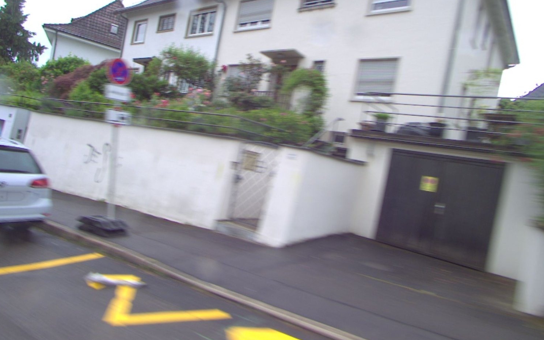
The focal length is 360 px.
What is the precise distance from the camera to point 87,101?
11610 mm

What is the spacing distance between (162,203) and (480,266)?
681 cm

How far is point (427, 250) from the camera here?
7731mm

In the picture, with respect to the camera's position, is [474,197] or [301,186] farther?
[474,197]

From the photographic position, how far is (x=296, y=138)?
30.6 feet

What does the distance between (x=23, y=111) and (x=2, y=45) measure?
28.6m

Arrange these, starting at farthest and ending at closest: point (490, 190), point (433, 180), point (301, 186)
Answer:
point (433, 180) → point (490, 190) → point (301, 186)

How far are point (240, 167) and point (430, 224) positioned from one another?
13.8 ft

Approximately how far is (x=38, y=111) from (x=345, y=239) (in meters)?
12.1

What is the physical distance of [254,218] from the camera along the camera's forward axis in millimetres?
8466

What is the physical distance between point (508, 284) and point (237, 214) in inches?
206

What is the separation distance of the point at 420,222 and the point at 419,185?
2.56 ft

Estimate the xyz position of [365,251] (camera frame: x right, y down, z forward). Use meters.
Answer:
(1.90, 1.59, 7.38)

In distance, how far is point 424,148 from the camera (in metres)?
7.96

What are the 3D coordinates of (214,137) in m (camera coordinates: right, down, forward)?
(-1.26, -0.69, 7.89)

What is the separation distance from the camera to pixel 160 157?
336 inches

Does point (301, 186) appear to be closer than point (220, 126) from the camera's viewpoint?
Yes

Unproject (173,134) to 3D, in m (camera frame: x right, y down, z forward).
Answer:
(-2.34, -0.80, 8.48)

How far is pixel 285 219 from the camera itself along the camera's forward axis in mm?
6685

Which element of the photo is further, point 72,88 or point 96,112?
point 72,88

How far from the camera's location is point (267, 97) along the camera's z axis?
1297 centimetres

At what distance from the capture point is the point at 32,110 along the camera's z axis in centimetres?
1299

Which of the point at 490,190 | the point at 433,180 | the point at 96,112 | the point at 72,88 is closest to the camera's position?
the point at 490,190
